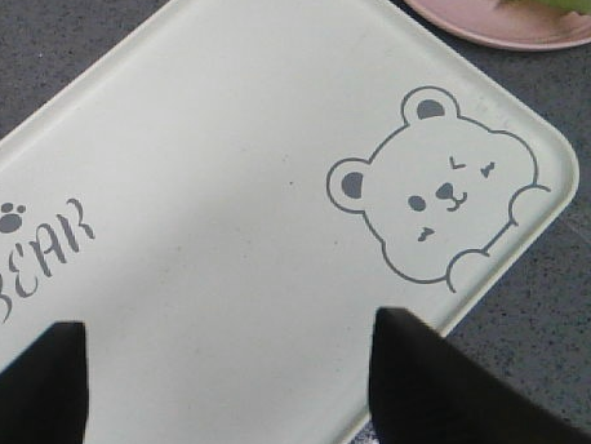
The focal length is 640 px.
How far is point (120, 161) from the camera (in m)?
0.398
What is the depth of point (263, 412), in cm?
34.4
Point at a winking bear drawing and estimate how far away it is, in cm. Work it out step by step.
Pixel: (436, 194)
Opposite edges: (380, 242), (492, 131)
Apparent span = √((492 - 380)² + (242 - 131)²) = 158 px
Actual span ≈ 9.9 cm
Depth = focal length × actual span / apparent span = 640 × 9.9 / 158 = 40.1 cm
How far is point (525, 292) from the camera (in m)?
0.364
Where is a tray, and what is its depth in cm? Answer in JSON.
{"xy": [279, 165], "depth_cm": 39.1}
